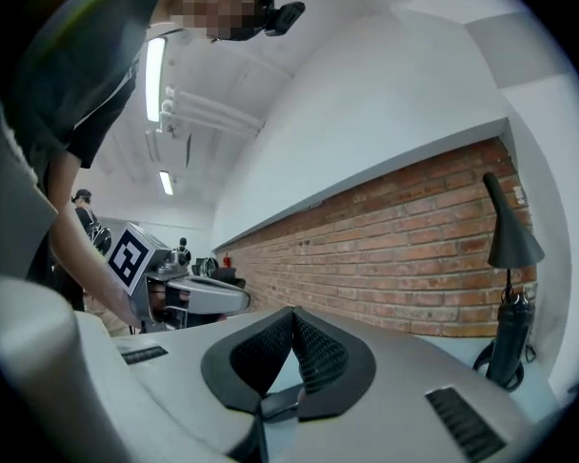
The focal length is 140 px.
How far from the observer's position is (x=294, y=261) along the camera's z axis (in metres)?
1.017

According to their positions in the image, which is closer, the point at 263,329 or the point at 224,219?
the point at 263,329

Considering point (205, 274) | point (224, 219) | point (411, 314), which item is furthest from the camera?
point (224, 219)

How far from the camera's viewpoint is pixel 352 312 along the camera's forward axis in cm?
61.6

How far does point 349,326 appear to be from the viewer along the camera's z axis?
3.09 inches

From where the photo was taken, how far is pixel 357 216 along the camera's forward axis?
0.660 meters

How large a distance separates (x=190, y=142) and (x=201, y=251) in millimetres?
2614

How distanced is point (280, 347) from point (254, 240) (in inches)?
62.82

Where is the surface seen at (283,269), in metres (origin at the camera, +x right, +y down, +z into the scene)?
(-0.050, 0.299, 1.121)

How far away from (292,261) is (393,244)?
0.686 metres

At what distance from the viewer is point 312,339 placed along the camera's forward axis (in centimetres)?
8.0

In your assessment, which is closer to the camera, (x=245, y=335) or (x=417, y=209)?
(x=245, y=335)

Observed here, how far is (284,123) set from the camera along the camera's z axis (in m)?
1.097

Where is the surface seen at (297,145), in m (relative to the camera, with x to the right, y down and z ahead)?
(0.051, -0.587, 0.893)

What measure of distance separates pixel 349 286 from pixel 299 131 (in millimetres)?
1026

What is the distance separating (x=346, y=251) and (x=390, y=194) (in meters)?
0.344

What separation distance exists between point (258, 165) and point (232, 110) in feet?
2.470

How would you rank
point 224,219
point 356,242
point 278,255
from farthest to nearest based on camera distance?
point 224,219, point 278,255, point 356,242

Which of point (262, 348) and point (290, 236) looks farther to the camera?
point (290, 236)

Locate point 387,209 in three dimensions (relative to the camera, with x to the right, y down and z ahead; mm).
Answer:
(421, -97, 543)

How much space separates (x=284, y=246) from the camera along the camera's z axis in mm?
1144

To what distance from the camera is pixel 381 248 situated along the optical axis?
1.810ft

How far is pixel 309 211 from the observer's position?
940mm
